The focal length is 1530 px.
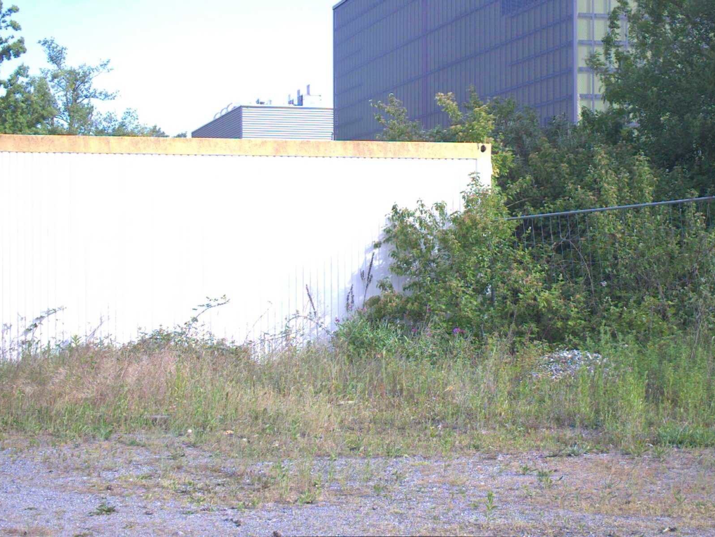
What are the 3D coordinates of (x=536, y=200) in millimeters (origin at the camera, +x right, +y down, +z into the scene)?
(2327, -883, 19888)

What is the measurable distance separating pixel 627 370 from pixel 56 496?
7228 millimetres

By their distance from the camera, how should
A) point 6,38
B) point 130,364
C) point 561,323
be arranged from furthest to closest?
point 6,38, point 561,323, point 130,364

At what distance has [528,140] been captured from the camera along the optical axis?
69.2 ft

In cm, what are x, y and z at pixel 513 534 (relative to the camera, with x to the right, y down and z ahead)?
(84, 141, 820)

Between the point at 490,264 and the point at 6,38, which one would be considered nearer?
the point at 490,264

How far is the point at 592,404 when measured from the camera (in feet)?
43.8

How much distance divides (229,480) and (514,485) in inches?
75.1

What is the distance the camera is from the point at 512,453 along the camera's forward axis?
436 inches

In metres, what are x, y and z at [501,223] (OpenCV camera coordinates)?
(1.65, -0.51, 17.49)

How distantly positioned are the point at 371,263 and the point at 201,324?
86.0 inches

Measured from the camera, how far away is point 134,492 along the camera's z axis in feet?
31.4

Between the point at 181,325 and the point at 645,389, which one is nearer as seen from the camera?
the point at 645,389

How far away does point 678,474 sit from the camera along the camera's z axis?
10.1 meters

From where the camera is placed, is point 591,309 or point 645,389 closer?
point 645,389

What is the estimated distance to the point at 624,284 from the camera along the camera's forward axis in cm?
1734

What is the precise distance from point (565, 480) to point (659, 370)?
4952 mm

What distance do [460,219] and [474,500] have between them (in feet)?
29.7

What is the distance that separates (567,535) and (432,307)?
370 inches

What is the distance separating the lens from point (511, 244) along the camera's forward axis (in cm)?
1782

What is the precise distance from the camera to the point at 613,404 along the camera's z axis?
13.2 meters

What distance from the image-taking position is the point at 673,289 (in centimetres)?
1722

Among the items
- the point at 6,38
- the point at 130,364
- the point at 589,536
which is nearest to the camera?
the point at 589,536
